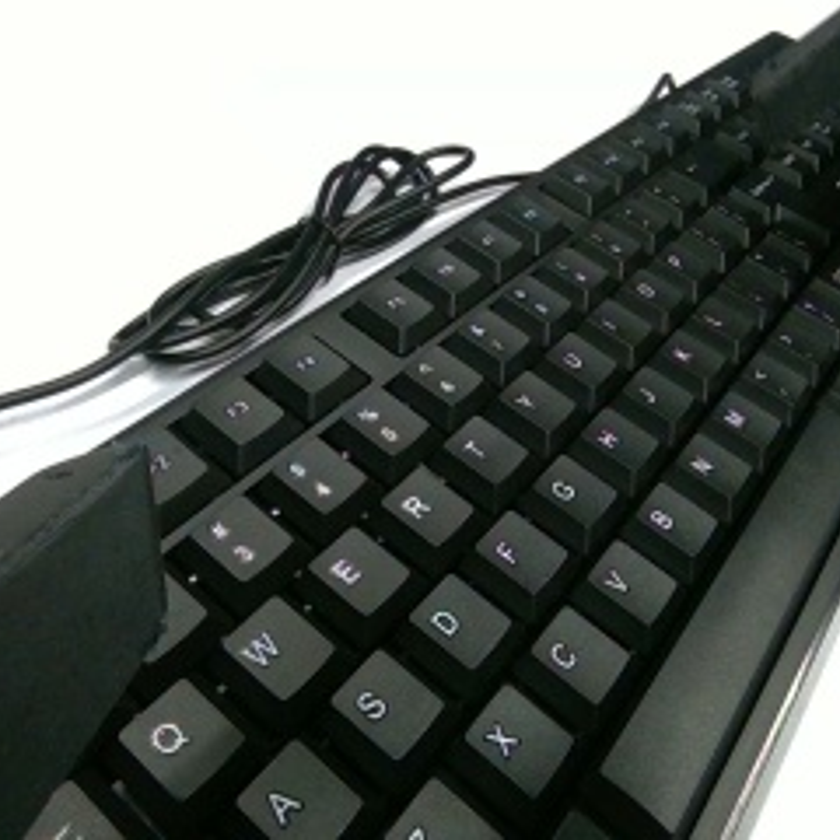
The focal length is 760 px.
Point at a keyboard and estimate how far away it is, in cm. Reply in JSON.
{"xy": [519, 488], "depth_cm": 15.6}
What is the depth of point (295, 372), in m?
0.159
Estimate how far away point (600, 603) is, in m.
0.139
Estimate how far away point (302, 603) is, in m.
0.132
